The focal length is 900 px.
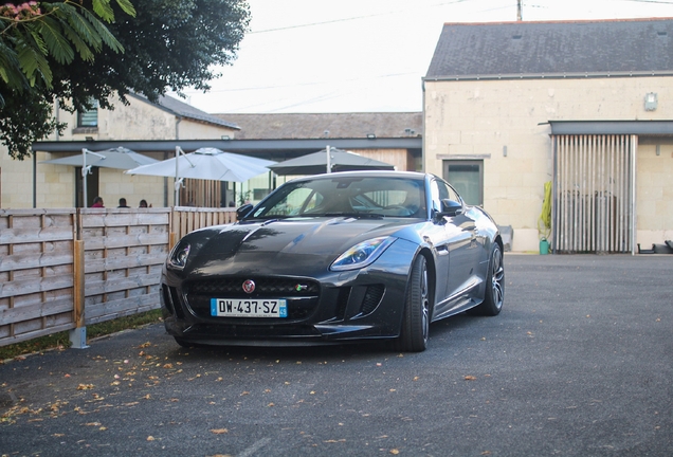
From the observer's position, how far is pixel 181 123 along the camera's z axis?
108 ft

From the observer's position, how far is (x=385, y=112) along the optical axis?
44.7 meters

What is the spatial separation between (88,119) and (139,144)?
5337 mm

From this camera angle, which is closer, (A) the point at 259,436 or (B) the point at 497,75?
(A) the point at 259,436

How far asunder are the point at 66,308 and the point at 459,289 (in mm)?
3303

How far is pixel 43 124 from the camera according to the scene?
16.8 m

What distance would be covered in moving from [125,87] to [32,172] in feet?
60.4

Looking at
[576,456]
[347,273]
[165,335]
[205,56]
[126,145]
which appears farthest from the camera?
[126,145]

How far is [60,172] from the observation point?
98.4 feet

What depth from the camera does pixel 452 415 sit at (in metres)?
4.50

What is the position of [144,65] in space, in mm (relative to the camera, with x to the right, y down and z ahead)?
(-2779, -2365, 13023)

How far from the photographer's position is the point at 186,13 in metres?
12.1

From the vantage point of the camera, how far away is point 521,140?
24.5m

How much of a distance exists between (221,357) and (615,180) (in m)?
18.7

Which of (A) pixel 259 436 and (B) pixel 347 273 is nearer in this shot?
(A) pixel 259 436

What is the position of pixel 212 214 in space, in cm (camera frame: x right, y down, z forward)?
(-148, -17, 1069)

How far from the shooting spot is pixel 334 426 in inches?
169

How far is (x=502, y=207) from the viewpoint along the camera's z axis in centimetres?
2466

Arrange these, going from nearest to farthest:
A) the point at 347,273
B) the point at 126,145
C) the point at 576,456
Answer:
1. the point at 576,456
2. the point at 347,273
3. the point at 126,145

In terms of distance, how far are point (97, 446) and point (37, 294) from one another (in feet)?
10.1

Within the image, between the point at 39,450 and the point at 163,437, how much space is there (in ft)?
1.78

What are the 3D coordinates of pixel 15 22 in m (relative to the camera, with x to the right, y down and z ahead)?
(-1.62, -1.04, 4.54)

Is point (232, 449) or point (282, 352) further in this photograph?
point (282, 352)
